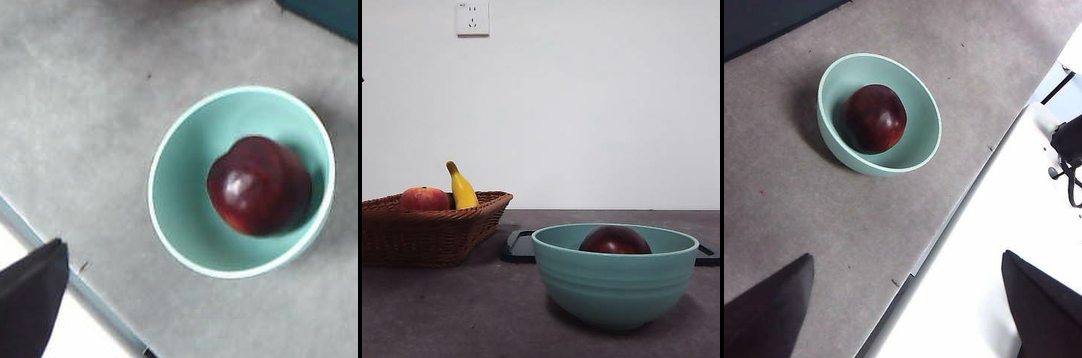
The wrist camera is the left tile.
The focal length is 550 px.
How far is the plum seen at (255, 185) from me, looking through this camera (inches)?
The plum seen at (255, 185) sits about 12.6 inches away.
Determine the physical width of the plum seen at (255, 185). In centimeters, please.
Maybe 6.1 centimeters.
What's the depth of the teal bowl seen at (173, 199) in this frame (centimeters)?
The teal bowl seen at (173, 199) sits about 36.9 centimeters away.
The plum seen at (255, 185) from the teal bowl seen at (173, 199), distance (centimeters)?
~7.5 centimeters
